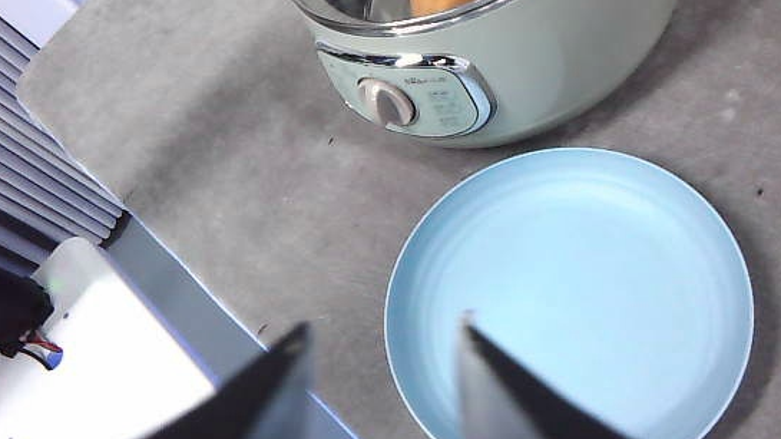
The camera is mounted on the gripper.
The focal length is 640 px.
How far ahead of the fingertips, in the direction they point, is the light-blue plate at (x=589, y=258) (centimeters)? 23.1 cm
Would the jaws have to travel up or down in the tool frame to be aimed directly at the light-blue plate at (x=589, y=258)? down
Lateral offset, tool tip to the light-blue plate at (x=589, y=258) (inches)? 4.8 in right
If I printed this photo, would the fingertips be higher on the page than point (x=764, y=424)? yes
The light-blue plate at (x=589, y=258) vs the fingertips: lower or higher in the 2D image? higher
